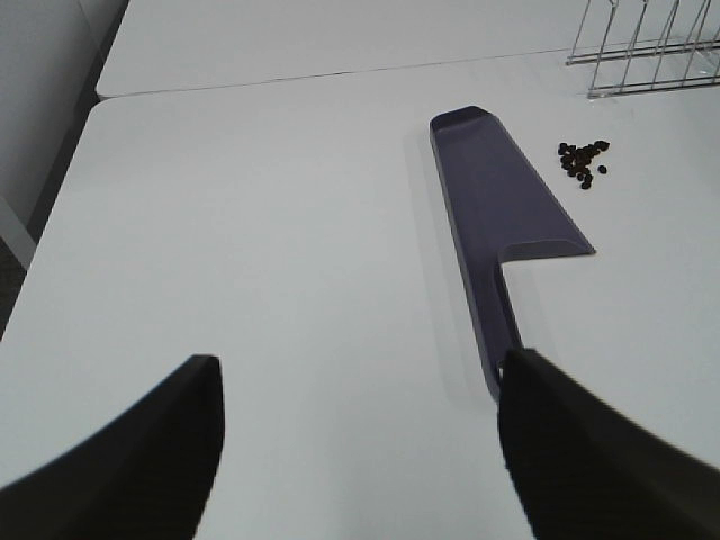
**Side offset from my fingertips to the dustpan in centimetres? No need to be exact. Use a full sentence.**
The left/right displacement of the dustpan relative to the tool tip is 13 centimeters to the right.

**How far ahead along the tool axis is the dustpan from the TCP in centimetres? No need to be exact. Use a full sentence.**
Depth-wise, along the approach, the dustpan lies in front of the fingers by 38 centimeters.

